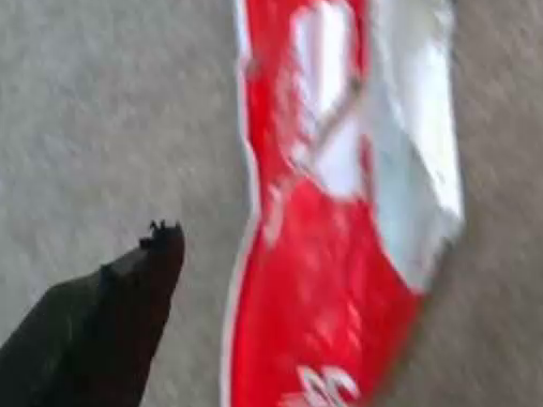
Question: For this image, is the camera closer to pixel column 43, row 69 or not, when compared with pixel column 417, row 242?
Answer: No

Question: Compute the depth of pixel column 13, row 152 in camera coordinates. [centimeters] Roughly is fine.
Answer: 25 cm

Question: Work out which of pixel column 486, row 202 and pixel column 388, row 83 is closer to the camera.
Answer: Pixel column 388, row 83

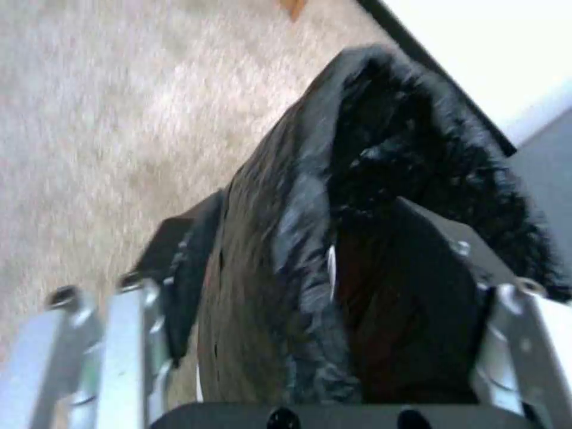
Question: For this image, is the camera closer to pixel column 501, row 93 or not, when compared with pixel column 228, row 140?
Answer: No

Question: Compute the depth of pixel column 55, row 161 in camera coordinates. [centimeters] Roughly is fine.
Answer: 32 cm

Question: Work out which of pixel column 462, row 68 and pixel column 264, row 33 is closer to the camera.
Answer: Pixel column 264, row 33

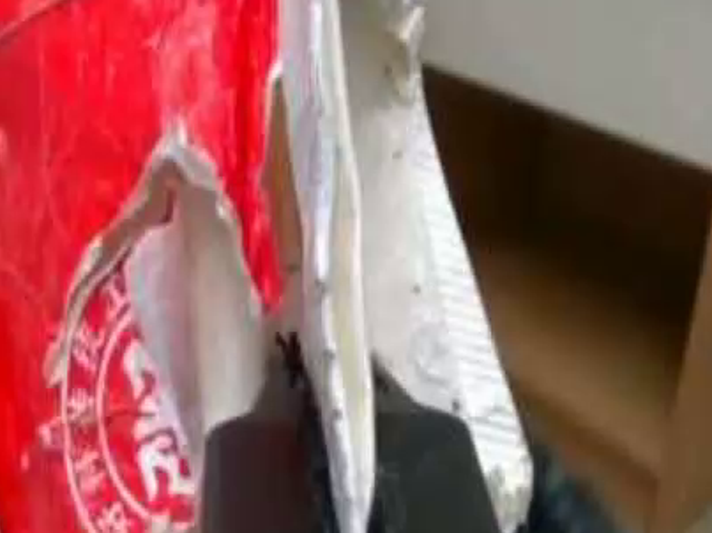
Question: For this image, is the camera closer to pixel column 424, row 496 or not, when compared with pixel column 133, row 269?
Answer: Yes

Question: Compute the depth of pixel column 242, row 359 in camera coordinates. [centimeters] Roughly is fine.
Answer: 13 cm

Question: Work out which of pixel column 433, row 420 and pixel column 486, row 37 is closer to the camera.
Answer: Pixel column 433, row 420

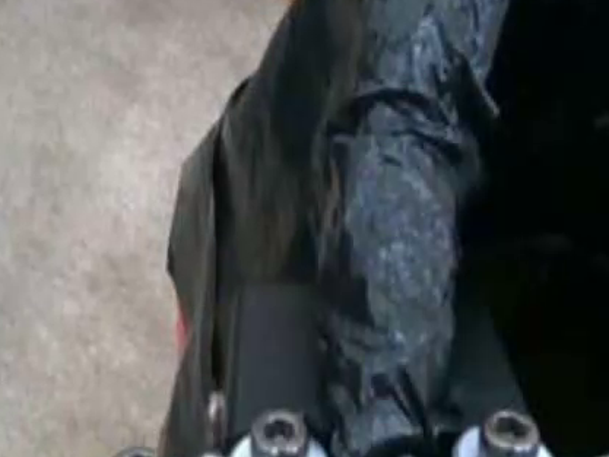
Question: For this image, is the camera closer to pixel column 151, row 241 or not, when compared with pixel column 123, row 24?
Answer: Yes

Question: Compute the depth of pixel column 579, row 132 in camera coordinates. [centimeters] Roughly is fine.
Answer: 20 cm

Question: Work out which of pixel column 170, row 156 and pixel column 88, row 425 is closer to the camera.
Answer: Pixel column 88, row 425

